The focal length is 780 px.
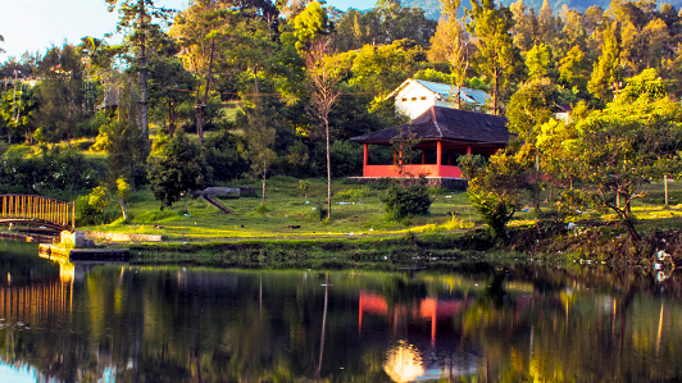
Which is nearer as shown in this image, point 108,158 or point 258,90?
point 108,158

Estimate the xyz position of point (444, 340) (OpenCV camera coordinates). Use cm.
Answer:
(186, 268, 1423)

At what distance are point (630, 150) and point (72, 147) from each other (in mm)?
30842

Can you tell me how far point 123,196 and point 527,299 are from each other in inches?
775

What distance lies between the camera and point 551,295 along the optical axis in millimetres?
20297

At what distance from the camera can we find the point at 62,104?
4691 centimetres

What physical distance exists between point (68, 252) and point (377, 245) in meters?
10.6

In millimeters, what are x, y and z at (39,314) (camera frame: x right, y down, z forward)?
(-6073, 2473, 15673)

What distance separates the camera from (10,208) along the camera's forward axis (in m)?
31.1

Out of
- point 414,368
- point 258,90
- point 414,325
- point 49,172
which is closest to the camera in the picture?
point 414,368

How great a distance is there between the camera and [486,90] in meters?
66.3

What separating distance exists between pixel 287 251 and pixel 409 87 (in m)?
32.4

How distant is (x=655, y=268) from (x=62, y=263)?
64.8 ft

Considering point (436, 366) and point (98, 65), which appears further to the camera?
point (98, 65)

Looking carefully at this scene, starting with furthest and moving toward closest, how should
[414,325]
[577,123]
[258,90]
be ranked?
[258,90]
[577,123]
[414,325]

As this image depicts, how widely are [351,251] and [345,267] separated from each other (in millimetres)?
1652

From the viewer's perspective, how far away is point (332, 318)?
52.8ft

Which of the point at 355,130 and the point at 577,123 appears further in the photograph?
the point at 355,130

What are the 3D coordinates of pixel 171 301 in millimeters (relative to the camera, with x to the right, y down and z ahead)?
(-3809, 2467, 17515)

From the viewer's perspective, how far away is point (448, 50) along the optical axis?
79.5m

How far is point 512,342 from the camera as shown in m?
14.2

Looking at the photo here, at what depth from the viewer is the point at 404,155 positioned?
133 ft

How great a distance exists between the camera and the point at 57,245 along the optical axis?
2807 centimetres
